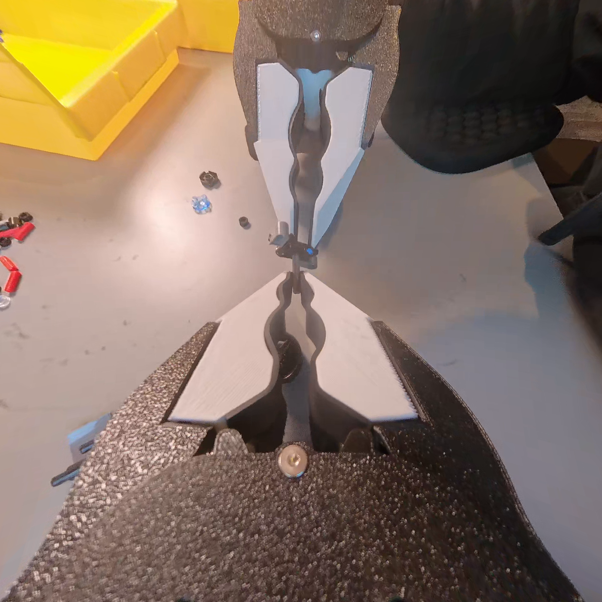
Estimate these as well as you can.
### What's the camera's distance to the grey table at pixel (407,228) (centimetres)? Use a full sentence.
The camera is separated from the grey table at pixel (407,228) by 21.6 cm.

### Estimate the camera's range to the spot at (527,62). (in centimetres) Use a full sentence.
Seen from the camera, the spot at (527,62) lies at a depth of 23.9 cm.

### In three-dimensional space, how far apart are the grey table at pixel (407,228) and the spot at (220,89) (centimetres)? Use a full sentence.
The 3D distance between the grey table at pixel (407,228) and the spot at (220,89) comes to 27.1 cm.

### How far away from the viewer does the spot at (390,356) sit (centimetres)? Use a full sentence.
The z-distance from the camera to the spot at (390,356) is 8.2 cm.

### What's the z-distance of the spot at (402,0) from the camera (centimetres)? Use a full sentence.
The spot at (402,0) lies at roughly 21.4 cm from the camera.

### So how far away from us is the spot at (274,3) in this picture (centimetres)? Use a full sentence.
The spot at (274,3) lies at roughly 13.4 cm from the camera.

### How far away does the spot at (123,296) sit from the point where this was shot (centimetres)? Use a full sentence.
The distance from the camera to the spot at (123,296) is 18.2 cm.

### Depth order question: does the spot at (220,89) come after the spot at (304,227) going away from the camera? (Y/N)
Y

